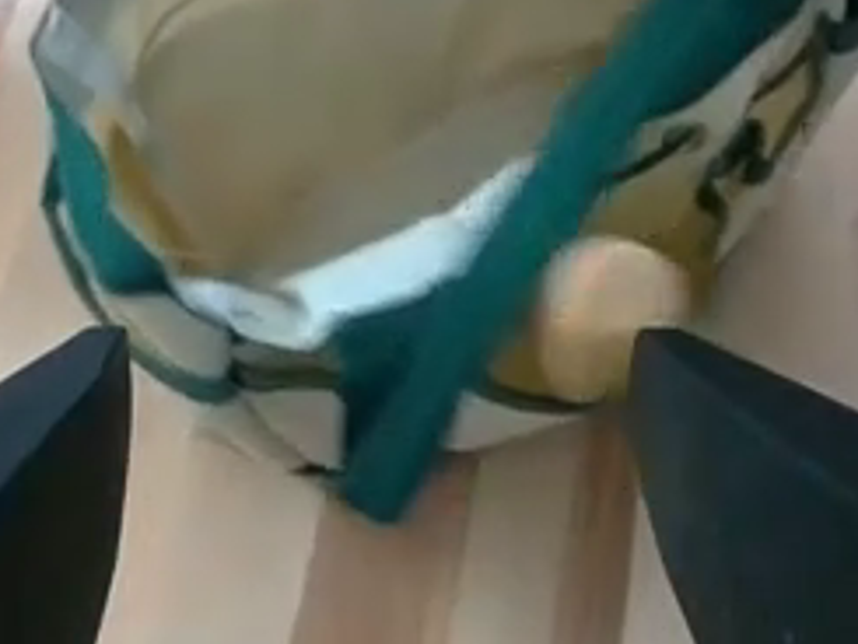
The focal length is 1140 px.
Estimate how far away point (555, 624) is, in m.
0.304
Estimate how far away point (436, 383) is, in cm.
21.4
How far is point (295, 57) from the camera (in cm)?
28.4
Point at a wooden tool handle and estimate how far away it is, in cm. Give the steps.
Position in the image: (607, 302)
Edges: (541, 374), (657, 252)
Size in the image = √((657 - 541)² + (374 - 252)²) = 168 px
Real size ≈ 3.2 cm
Depth = focal length × real size / size in the image = 1140 × 3.2 / 168 = 21.7 cm
